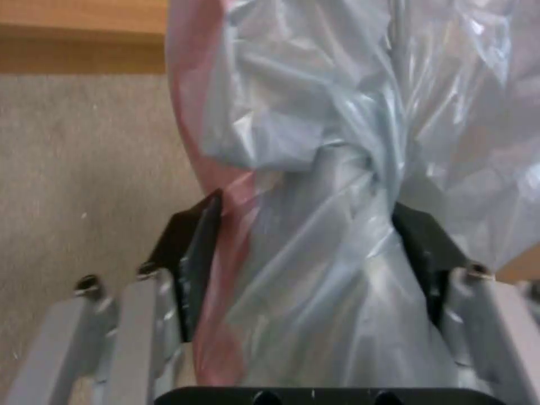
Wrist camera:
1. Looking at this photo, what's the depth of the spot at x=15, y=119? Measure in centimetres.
29.6
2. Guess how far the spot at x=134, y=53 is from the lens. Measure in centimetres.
32.8
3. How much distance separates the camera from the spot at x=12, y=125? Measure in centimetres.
29.4
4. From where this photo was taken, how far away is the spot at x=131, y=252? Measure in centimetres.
30.5
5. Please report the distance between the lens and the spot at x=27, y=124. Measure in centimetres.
29.9
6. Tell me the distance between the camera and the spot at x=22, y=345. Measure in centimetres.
25.3
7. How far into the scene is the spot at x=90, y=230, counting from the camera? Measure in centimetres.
29.5
